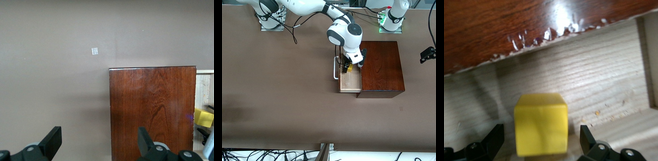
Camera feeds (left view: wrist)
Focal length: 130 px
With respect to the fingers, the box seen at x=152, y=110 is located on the right.
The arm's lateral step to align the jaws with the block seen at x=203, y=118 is 33.2 cm right.
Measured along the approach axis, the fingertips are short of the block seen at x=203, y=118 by 26.4 cm.
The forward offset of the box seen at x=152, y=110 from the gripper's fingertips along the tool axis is 22.0 cm.
